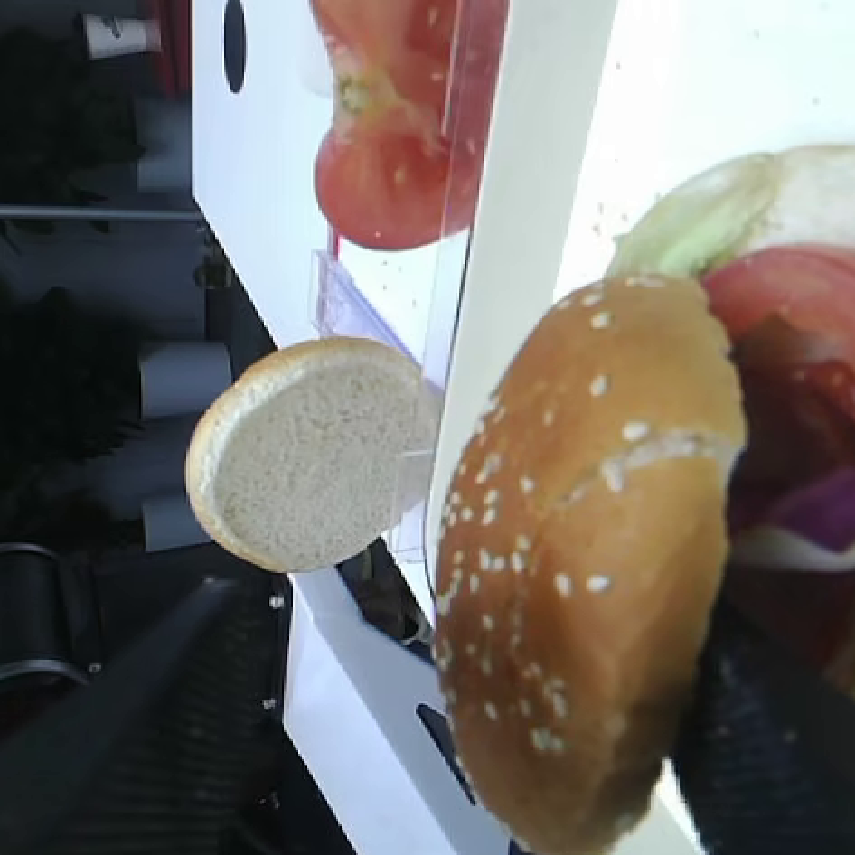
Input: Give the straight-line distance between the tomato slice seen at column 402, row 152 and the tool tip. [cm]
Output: about 15.9 cm
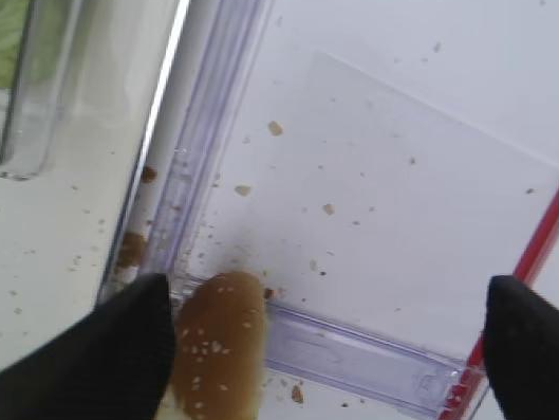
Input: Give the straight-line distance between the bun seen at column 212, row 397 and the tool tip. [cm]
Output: about 8.5 cm
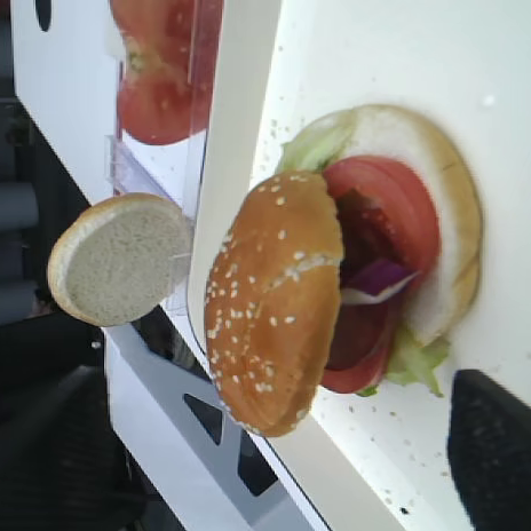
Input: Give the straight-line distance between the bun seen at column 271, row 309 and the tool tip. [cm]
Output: about 4.0 cm
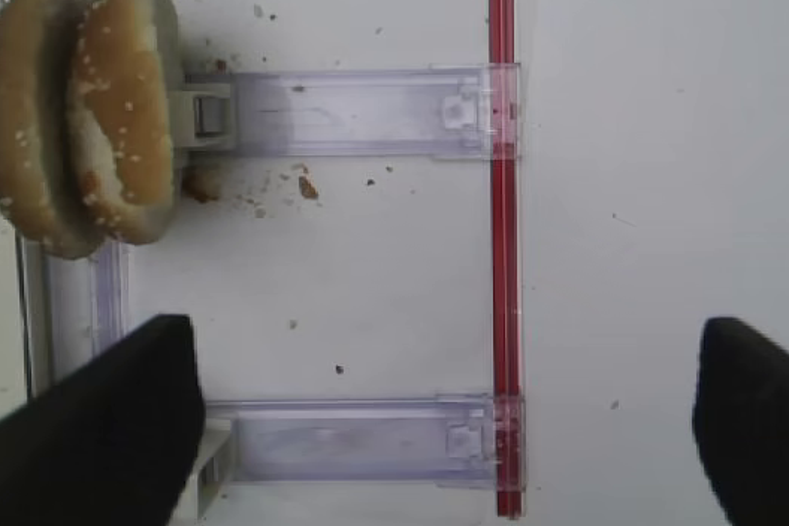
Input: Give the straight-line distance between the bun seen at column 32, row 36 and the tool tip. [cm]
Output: about 16.7 cm
